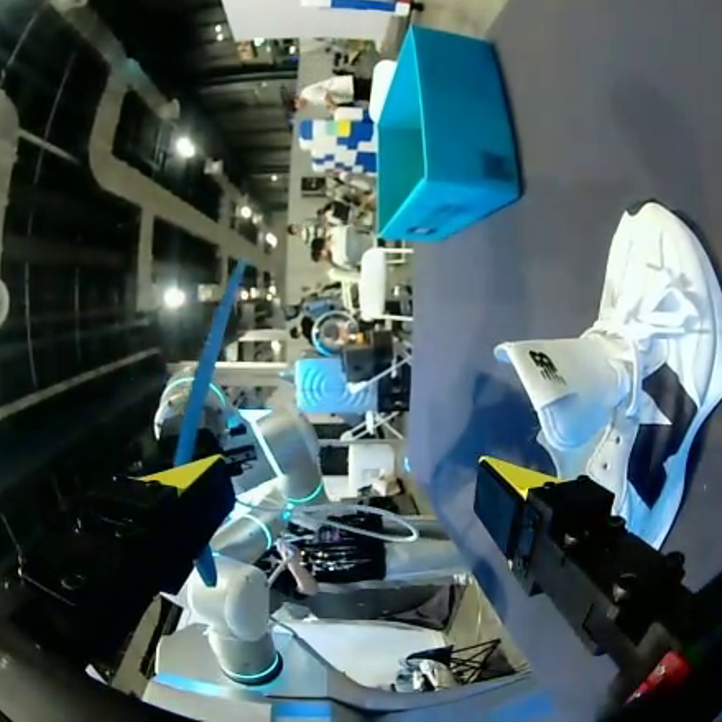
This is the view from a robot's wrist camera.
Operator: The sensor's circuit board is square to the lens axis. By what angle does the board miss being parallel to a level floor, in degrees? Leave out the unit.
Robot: 84
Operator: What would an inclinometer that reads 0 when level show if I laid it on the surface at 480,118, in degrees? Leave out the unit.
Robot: 89
